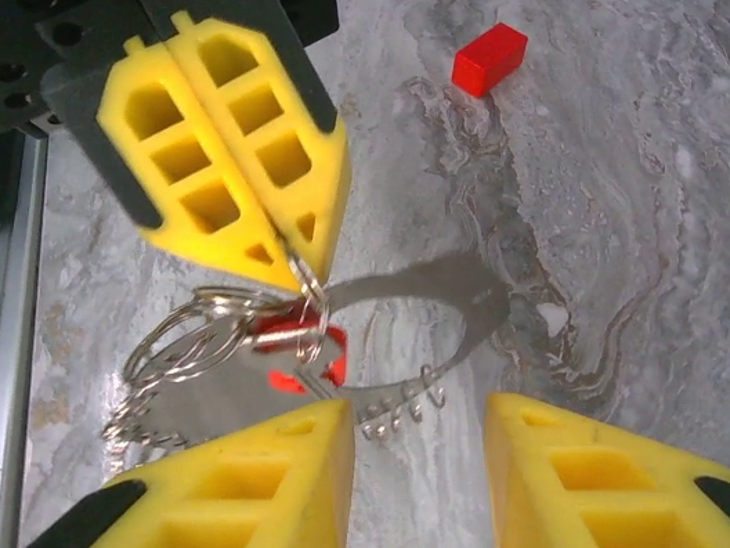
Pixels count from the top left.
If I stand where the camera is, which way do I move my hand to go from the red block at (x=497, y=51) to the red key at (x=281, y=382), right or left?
left

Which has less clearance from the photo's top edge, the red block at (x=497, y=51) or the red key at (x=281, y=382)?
the red block

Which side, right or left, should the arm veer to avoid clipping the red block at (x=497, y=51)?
left

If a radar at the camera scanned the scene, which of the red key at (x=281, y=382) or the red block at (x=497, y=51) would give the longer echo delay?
the red block

